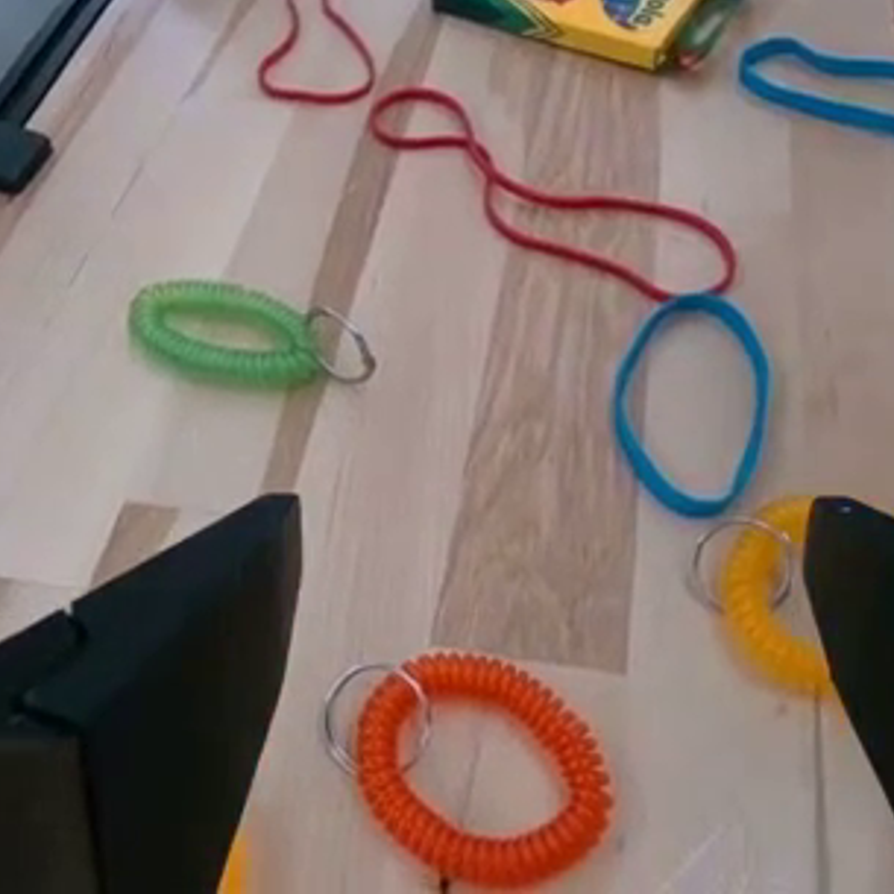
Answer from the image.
(1) Identify the one closer to the camera: the green coil at pixel (265,367) or the yellow coil at pixel (787,658).
A) the green coil
B) the yellow coil
Solution: B) the yellow coil
(2) Please report the distance between the lens and the orange coil at pixel (479,851).
A) 890 mm
B) 193 mm
C) 321 mm
D) 534 mm
Solution: B) 193 mm
(3) length the green coil at pixel (265,367) please
A) 117 mm
B) 56 mm
Solution: B) 56 mm
(4) Next, the distance between the orange coil at pixel (479,851) and the yellow coil at pixel (787,658).
A) 174 mm
B) 37 mm
C) 80 mm
D) 379 mm
Solution: C) 80 mm
